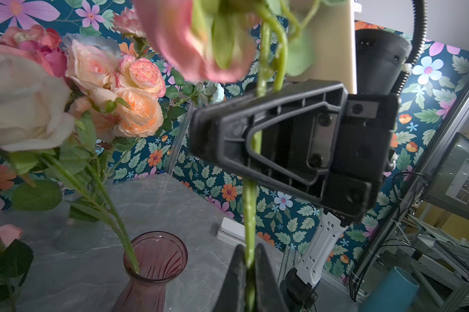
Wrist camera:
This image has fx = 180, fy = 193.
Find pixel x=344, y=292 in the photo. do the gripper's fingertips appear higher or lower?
Higher

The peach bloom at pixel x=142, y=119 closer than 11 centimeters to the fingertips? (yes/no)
No

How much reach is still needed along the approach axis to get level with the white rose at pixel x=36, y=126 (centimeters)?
7.4 centimeters

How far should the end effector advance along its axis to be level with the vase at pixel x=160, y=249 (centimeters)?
16.1 centimeters

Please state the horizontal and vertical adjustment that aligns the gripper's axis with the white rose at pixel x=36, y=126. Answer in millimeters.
Left: 171 millimeters, up: 39 millimeters

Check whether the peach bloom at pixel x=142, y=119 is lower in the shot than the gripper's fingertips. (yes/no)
No

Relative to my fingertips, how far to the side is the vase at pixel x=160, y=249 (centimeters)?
Left: 17.1 centimeters

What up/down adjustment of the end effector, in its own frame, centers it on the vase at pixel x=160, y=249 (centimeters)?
Down: 22.0 centimeters

